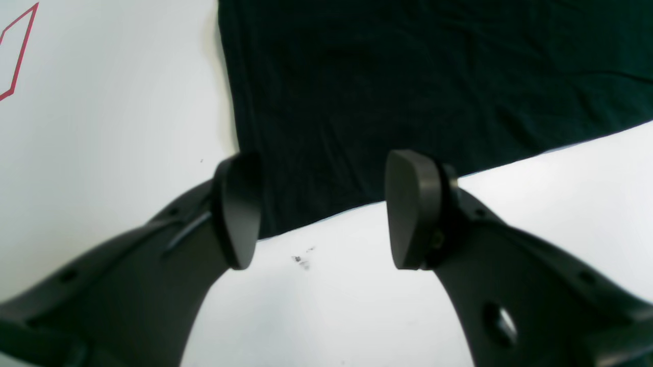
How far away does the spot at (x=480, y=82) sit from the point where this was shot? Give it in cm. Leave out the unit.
22.4

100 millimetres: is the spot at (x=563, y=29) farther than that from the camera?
Yes.

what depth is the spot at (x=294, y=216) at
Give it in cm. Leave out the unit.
21.0

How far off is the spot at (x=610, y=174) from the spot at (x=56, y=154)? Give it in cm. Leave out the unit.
46.8

